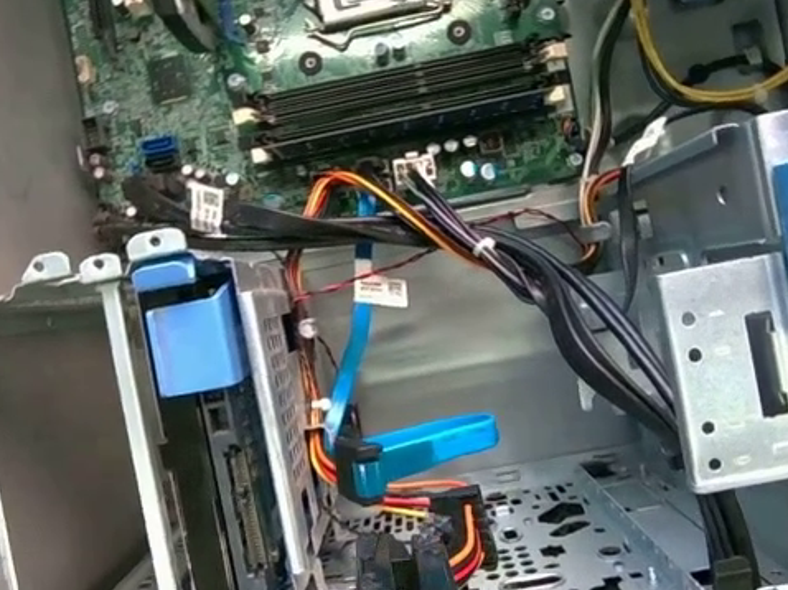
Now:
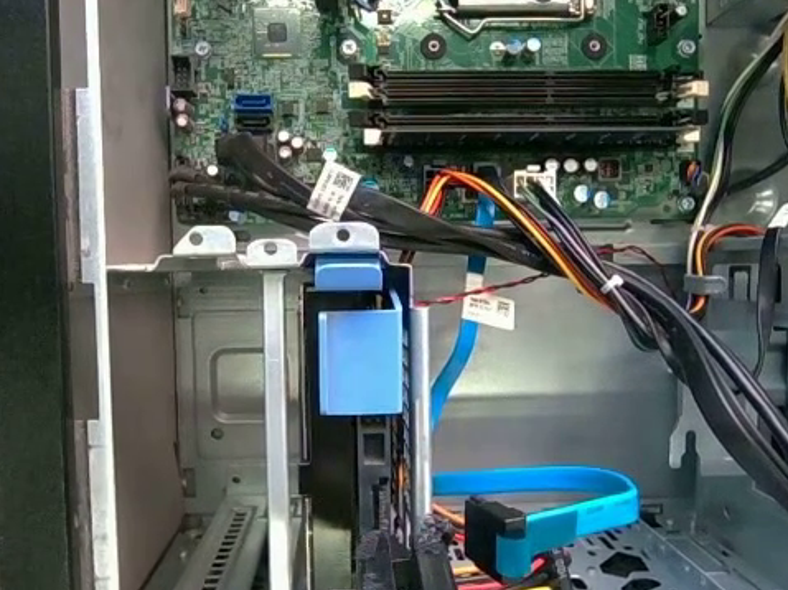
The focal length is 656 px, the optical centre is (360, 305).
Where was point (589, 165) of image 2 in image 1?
[468, 141]
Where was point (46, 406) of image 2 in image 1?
out of view
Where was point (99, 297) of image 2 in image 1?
out of view
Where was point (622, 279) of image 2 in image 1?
[493, 240]
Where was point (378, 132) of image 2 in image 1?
[262, 150]
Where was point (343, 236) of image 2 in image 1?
[155, 242]
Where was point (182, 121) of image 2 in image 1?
[98, 173]
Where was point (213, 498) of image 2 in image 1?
hidden
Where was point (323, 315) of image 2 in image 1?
[150, 312]
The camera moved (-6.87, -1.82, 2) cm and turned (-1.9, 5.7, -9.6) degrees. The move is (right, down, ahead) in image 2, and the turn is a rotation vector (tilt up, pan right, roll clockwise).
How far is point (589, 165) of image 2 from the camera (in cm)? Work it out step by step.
Match in image 1: (468, 141)
Lens distortion: small
With the camera's turn undone = (468, 141) rotated by (1.9, -5.7, 9.6) degrees = (430, 135)
Disparity in x = 430 - 589 = -159 px
Pixels from centre = 430 - 360 = 70 px
Depth = (focal length * move right - pixels from centre * move ahead) / disparity = (656 * (-6.87) - 70 * 2) / (-159) = (-4506.72 - 140) / (-159) = -4646.72 / (-159) = 29.2 cm
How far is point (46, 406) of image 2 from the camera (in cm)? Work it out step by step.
Match in image 1: out of view, so can't triangulate
Depth by eye ≈ 14.4 cm
